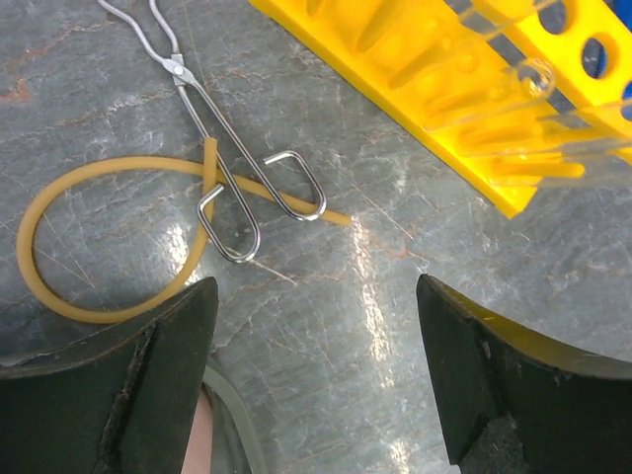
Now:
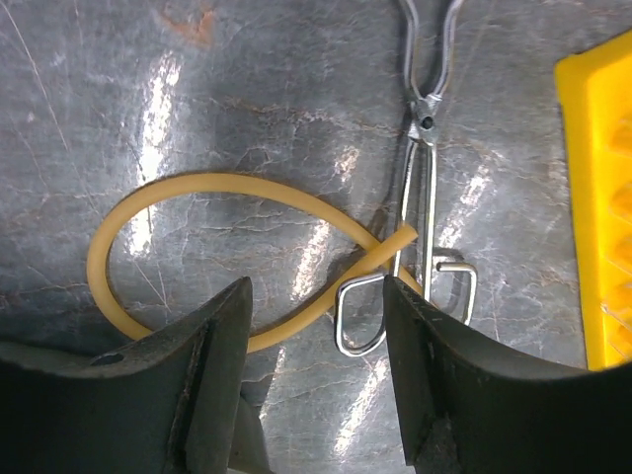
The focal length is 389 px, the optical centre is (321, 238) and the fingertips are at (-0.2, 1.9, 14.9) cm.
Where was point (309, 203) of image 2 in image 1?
[146, 161]
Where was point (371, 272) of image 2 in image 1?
[212, 188]
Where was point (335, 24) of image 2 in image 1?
[94, 49]
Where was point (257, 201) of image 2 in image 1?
[112, 179]
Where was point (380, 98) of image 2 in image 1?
[149, 75]
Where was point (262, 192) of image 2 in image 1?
[108, 168]
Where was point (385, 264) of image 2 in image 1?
[219, 177]
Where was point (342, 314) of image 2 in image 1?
[214, 230]
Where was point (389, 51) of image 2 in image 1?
[136, 46]
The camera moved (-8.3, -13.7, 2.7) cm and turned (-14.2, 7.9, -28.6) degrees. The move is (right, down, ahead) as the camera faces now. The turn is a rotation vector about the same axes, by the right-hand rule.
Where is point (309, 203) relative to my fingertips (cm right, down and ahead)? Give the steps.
Same point in image 1: (146, 161)
Lens distortion: small
Corrected for the turn = (146, 161) rotated by (14.2, -7.9, 28.6) degrees = (151, -60)
Parallax in y = -60 - 203 = -263 px
Pixels from centre = -60 - 238 = -298 px
Depth = (focal length · move down - pixels from centre · move ahead) / parallax = (389 · (-13.7) - (-298) · 2.7) / (-263) = (-5329.3 - (-804.6)) / (-263) = -4524.7 / (-263) = 17.2 cm
Right of the camera = (x - centre x) · depth / focal length = (309 - 321) · 17.2 / 389 = -0.5 cm
Down from the camera = (y - centre y) · depth / focal length = (203 - 238) · 17.2 / 389 = -1.5 cm
From the fingertips = (right, down, depth) - fingertips = (-0.5, -1.5, 17.2) - (-0.2, 1.9, 14.9) = (-0.3, -3.4, 2.3) cm
Between the fingers? no
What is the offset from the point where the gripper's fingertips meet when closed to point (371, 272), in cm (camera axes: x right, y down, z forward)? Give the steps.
Same point in image 1: (212, 188)
Lens distortion: small
Corrected for the turn = (212, 188) rotated by (14.2, -7.9, 28.6) degrees = (210, 15)
Parallax in y = 15 - 272 = -257 px
Pixels from centre = 15 - 238 = -223 px
Depth = (focal length · move down - pixels from centre · move ahead) / parallax = (389 · (-13.7) - (-223) · 2.7) / (-257) = (-5329.3 - (-602.1)) / (-257) = -4727.2 / (-257) = 18.4 cm
Right of the camera = (x - centre x) · depth / focal length = (371 - 321) · 18.4 / 389 = 2.4 cm
Down from the camera = (y - centre y) · depth / focal length = (272 - 238) · 18.4 / 389 = 1.6 cm
From the fingertips = (right, down, depth) - fingertips = (2.4, 1.6, 18.4) - (-0.2, 1.9, 14.9) = (2.6, -0.3, 3.5) cm
Between the fingers? no
